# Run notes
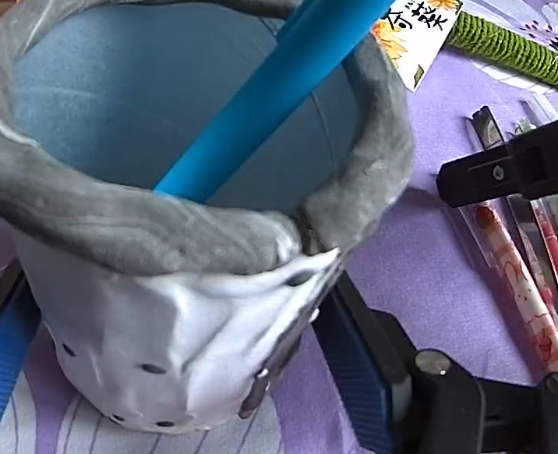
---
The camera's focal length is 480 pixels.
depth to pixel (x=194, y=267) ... 5 cm
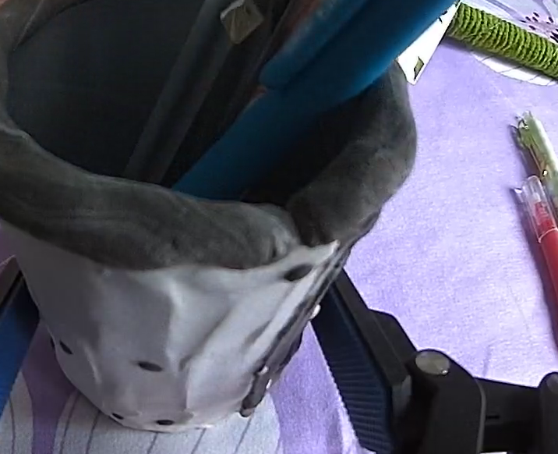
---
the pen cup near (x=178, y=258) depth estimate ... 5 cm
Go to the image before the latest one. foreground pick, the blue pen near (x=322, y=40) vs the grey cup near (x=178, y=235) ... the grey cup
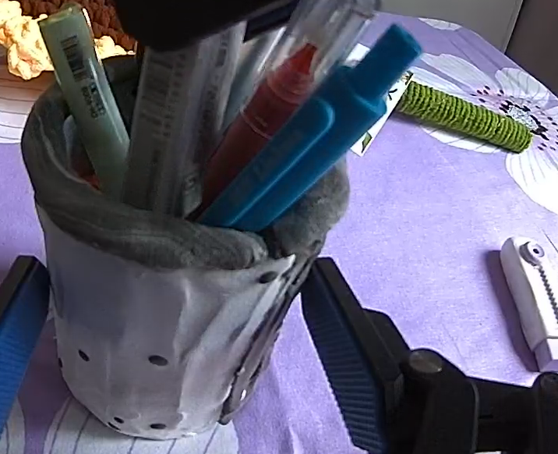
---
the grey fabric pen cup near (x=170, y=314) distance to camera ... 9 cm
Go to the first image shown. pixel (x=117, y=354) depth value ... 7 cm
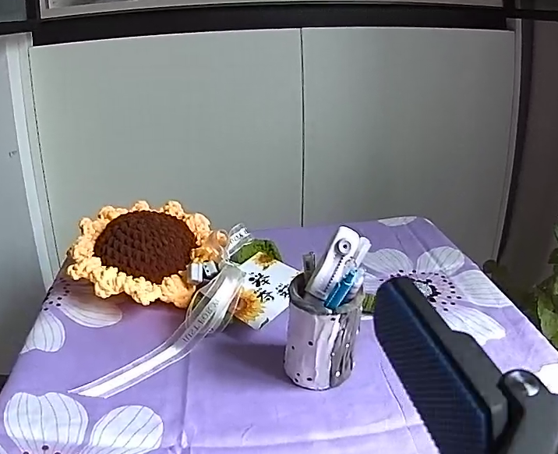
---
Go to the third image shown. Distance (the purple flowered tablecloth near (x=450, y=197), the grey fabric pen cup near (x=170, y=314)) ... 23 cm
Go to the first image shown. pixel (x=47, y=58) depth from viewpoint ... 7 cm
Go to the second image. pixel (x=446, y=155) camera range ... 21 cm
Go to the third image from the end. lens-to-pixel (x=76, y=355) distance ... 8 cm
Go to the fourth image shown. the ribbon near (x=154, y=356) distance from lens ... 48 cm
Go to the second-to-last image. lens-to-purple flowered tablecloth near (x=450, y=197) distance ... 28 cm
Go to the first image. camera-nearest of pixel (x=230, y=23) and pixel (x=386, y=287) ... pixel (x=230, y=23)
